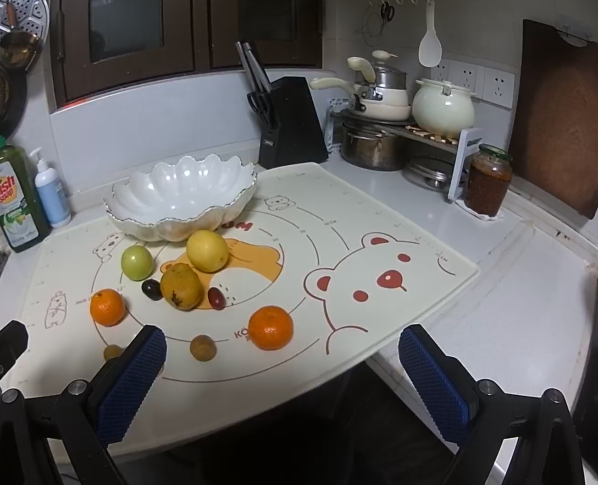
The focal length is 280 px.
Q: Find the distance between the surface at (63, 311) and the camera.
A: around 28.4 cm
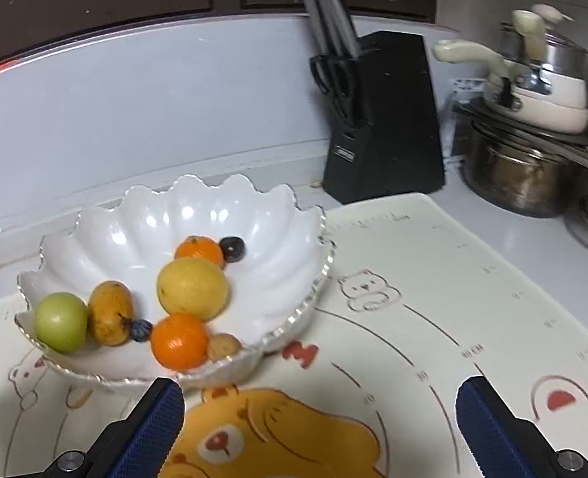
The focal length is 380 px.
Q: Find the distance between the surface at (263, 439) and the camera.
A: around 23.4 cm
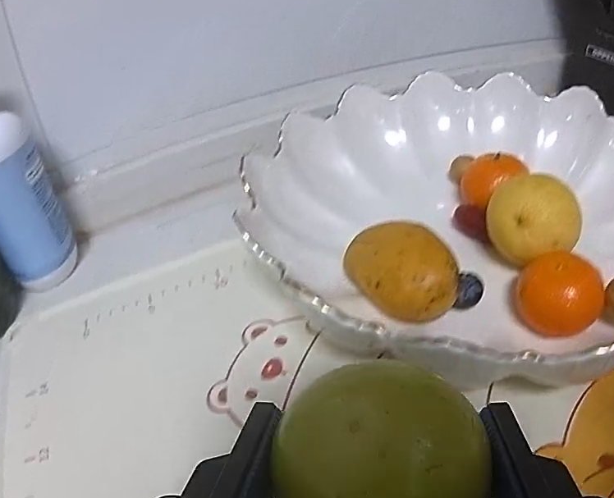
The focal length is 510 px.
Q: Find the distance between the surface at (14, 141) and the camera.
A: around 29.6 cm
